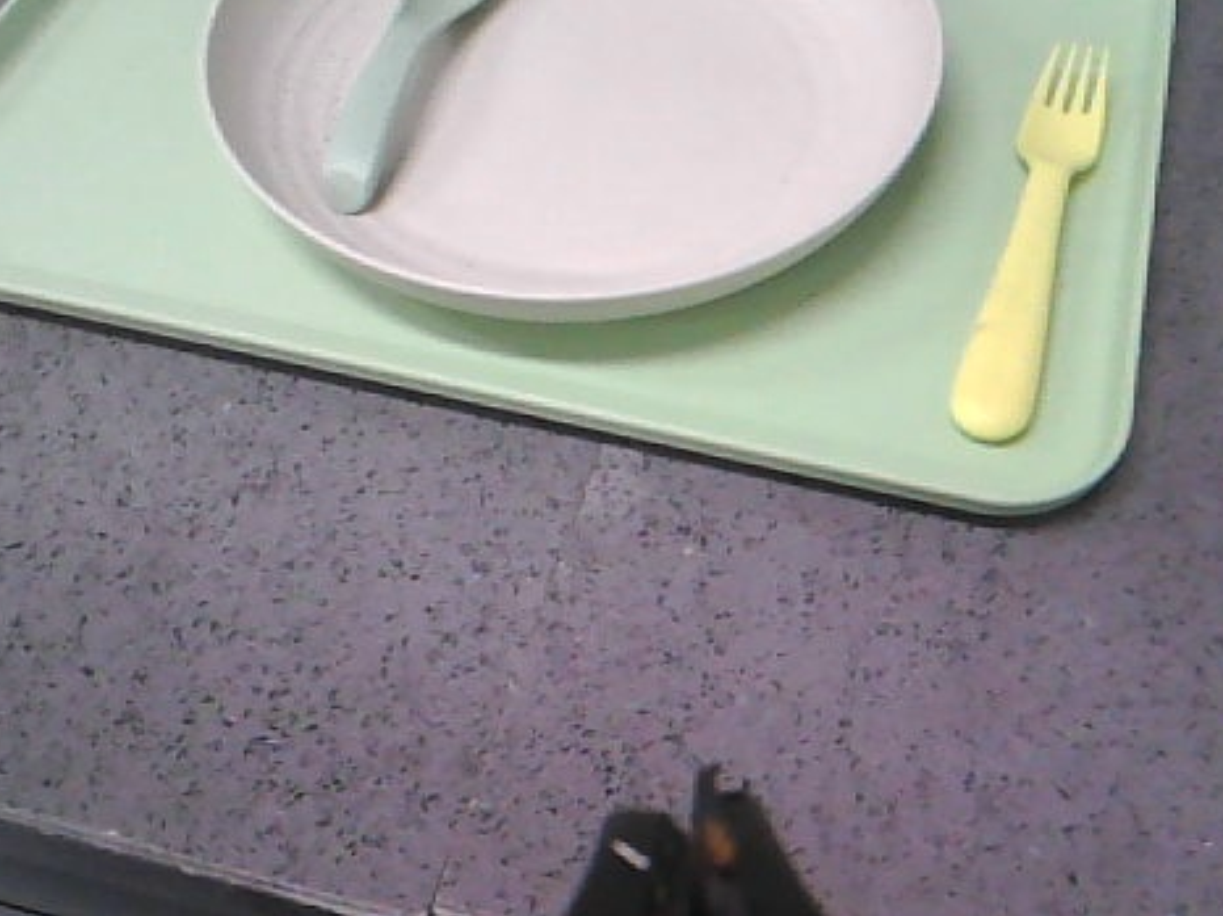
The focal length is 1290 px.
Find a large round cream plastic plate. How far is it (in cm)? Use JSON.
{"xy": [652, 129], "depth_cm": 41.4}
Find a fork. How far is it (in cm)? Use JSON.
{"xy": [995, 387], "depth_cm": 34.9}
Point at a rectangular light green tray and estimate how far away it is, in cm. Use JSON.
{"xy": [56, 177], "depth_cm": 40.3}
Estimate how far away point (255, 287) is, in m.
0.379
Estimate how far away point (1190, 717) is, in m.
0.308
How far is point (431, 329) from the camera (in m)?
0.371
